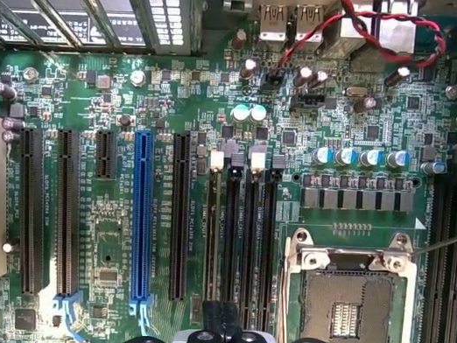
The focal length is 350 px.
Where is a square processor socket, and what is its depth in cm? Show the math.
Position in the image: (349, 306)
Edge pixels: (288, 296), (415, 302)
Apparent size = √((415 − 288)² + (302 − 296)²) = 127 px
Physical size ≈ 7.2 cm
Depth = focal length × physical size ÷ apparent size = 350 × 7.2 ÷ 127 = 19.8 cm
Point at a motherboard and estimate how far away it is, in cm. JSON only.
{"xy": [123, 106], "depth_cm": 18.6}
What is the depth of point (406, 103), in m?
0.185
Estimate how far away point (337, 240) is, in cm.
19.1
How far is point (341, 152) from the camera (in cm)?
17.9
